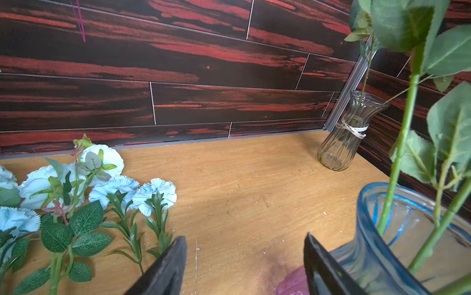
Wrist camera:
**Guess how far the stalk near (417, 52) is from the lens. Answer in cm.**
About 12.4 cm.

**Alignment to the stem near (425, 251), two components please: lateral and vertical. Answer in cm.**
Right 15.2 cm, down 4.3 cm.

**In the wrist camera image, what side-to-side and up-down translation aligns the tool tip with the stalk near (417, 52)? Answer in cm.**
Right 13.3 cm, up 9.3 cm.

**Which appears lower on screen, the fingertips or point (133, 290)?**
Point (133, 290).

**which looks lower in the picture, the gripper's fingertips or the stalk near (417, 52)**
The gripper's fingertips.

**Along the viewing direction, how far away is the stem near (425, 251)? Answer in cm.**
About 13.5 cm.

